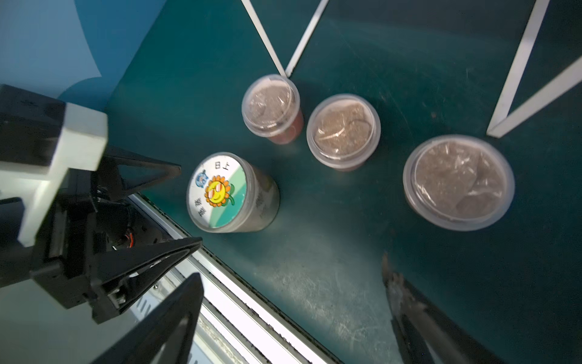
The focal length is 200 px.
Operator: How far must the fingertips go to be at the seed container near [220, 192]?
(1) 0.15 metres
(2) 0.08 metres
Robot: 1
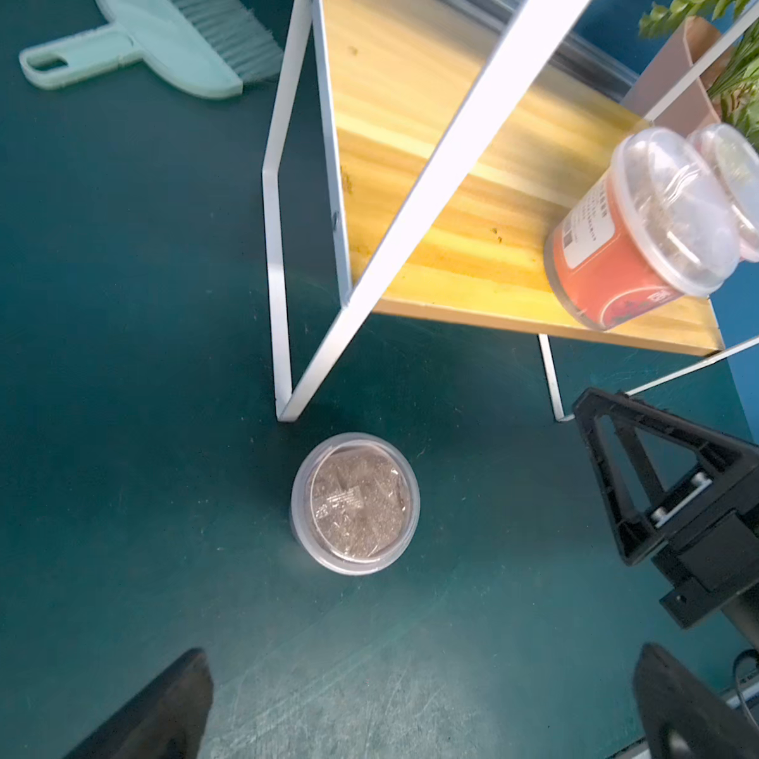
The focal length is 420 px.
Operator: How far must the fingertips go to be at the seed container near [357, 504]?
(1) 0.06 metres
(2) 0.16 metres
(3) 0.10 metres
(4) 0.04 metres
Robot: 2
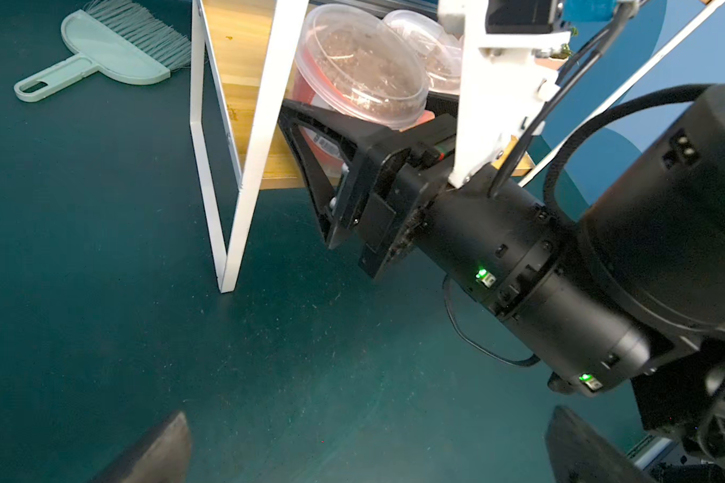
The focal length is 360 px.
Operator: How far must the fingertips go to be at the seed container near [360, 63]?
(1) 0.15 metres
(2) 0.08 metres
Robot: 1
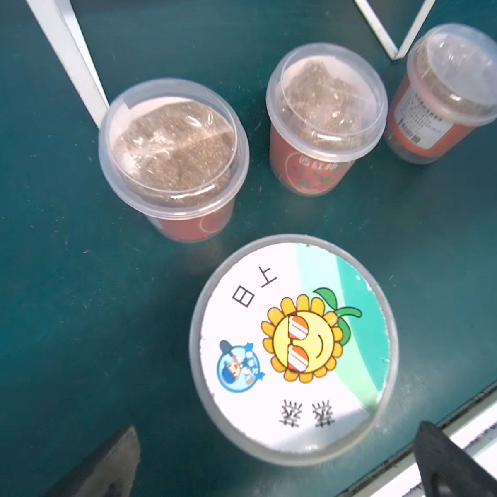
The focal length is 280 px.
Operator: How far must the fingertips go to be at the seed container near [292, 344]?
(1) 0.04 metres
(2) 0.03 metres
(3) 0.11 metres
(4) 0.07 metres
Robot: 2
